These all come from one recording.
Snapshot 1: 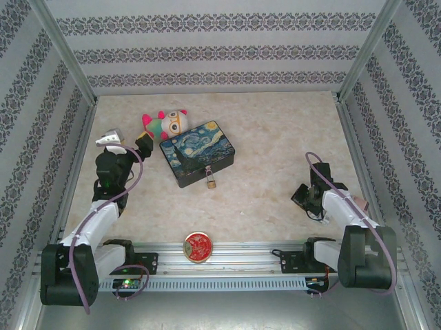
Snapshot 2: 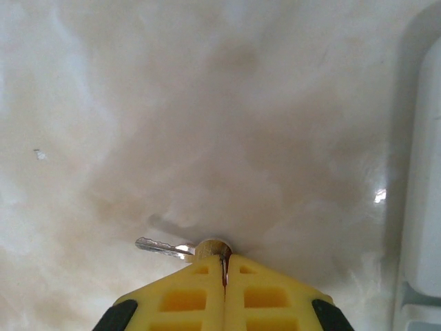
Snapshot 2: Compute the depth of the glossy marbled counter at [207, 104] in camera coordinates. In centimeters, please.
8

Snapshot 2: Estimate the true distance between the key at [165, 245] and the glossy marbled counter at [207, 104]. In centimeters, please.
5

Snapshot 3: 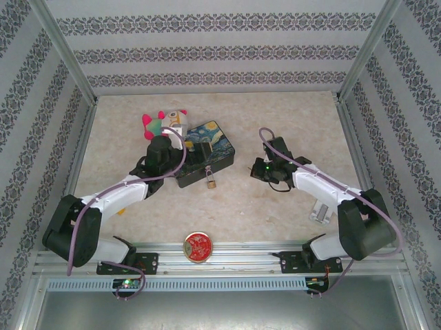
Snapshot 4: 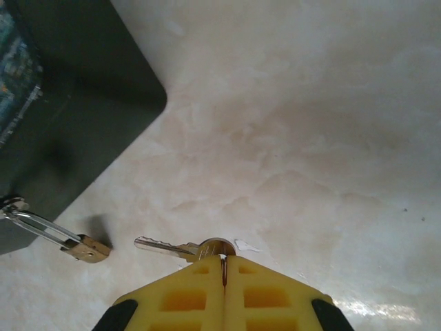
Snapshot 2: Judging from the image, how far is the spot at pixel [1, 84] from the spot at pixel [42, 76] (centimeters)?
2

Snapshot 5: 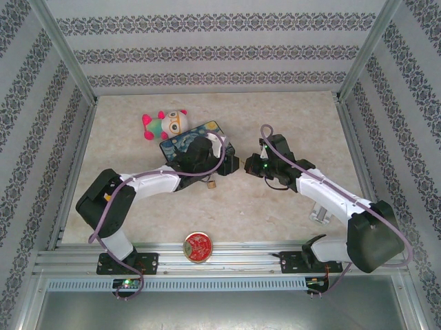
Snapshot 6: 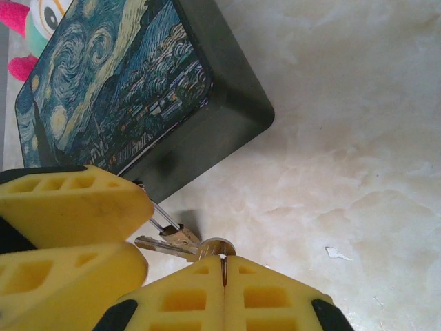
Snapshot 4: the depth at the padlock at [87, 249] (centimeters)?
20

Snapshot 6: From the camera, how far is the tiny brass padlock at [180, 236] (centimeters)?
24

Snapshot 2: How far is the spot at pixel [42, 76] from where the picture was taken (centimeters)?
9

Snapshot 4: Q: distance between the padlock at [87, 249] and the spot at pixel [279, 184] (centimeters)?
15

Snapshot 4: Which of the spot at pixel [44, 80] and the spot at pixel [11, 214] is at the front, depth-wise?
spot at pixel [44, 80]

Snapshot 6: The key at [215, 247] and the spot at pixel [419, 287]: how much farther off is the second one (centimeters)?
7

